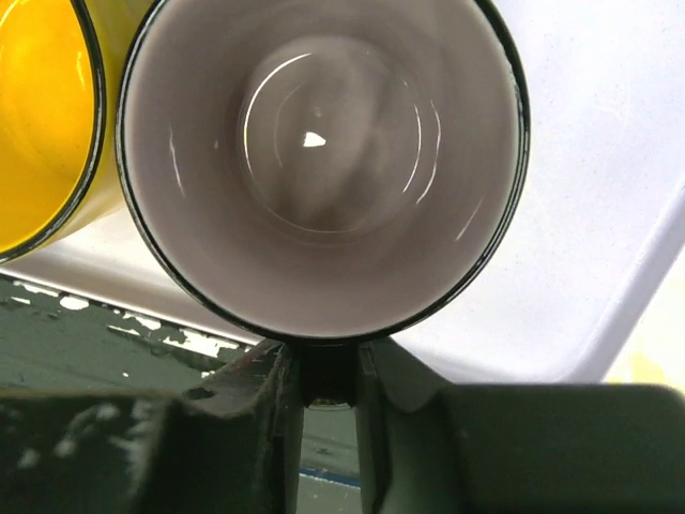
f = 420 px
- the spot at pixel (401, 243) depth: 13.1 cm
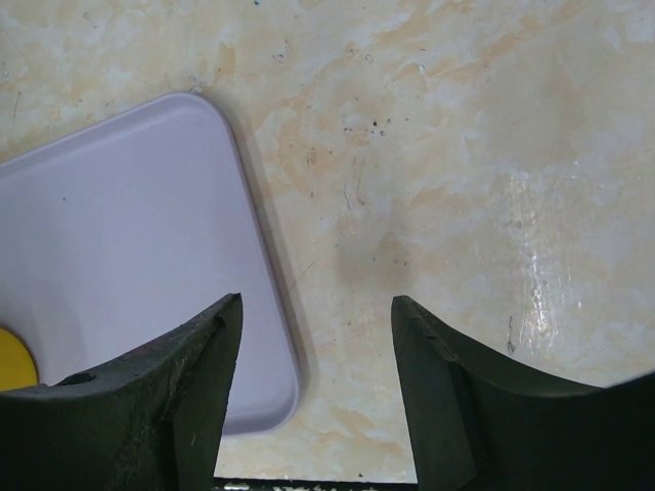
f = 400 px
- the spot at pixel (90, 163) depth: 27.5 cm
